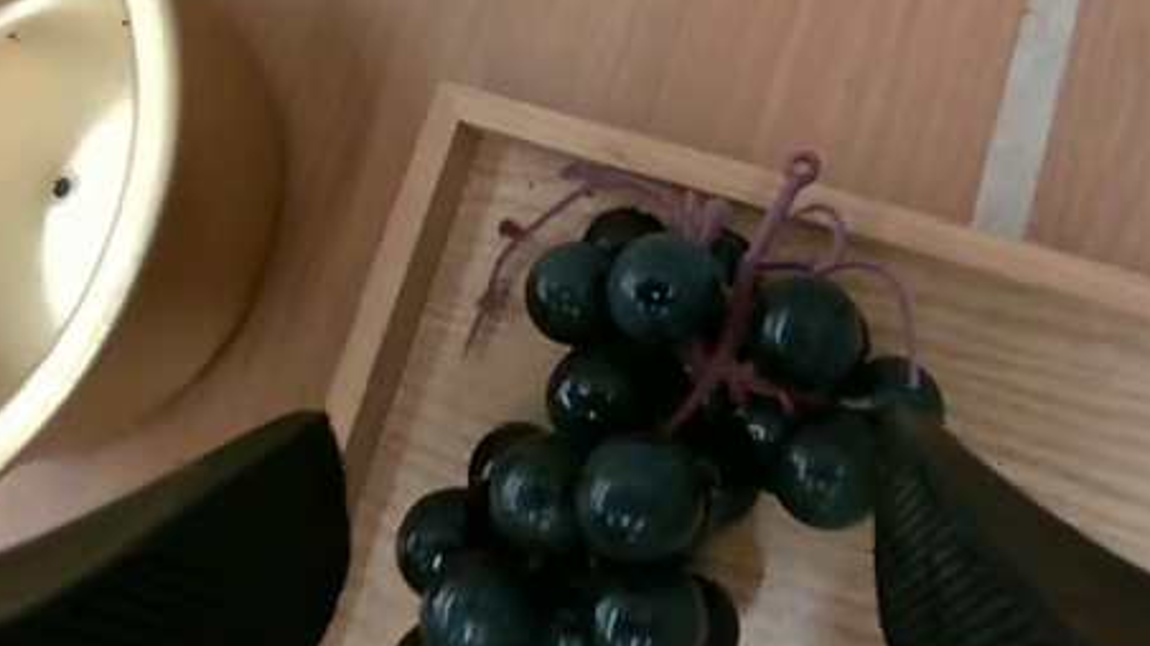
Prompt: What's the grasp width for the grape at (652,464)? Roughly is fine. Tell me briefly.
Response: Edge to edge, the grape at (652,464) spans 22 millimeters.

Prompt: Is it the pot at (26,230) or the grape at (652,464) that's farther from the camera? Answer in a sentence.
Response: Comparing the grape at (652,464) and the pot at (26,230), the more distant object is the pot.

